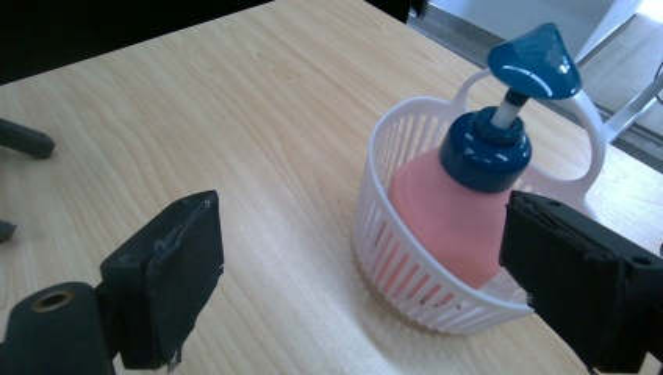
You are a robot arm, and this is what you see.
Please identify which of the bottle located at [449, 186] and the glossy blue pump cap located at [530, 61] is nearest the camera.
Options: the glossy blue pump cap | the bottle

the glossy blue pump cap

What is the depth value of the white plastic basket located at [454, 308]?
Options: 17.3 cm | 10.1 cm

17.3 cm

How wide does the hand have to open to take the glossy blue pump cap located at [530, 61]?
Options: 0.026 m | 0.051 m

0.026 m

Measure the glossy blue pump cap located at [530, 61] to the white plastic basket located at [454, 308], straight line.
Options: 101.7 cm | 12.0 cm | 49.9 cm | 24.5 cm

12.0 cm

